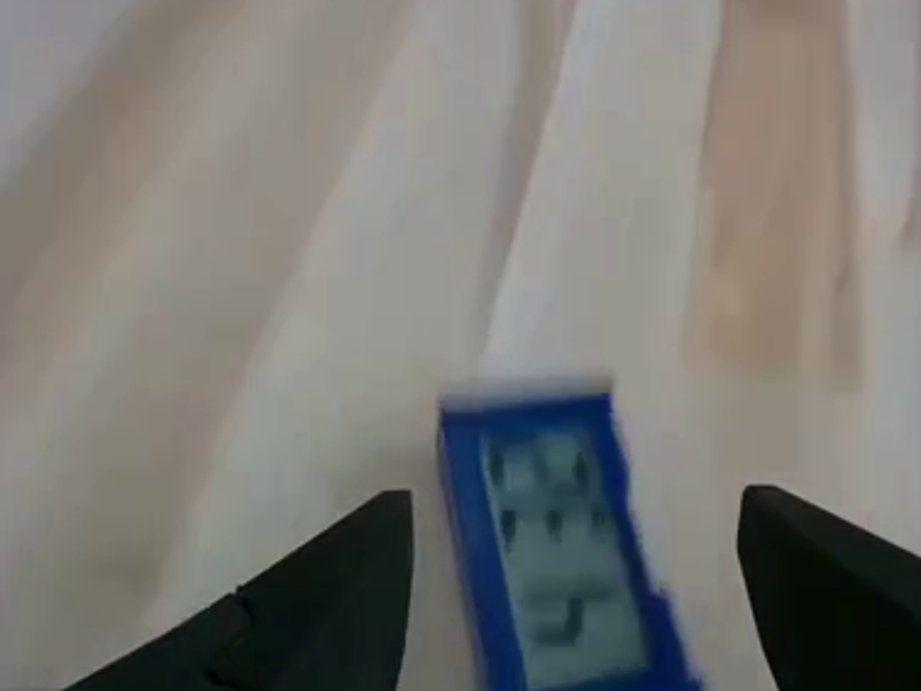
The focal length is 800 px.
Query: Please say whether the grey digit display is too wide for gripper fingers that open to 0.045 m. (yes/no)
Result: no
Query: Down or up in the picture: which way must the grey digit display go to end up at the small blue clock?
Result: down
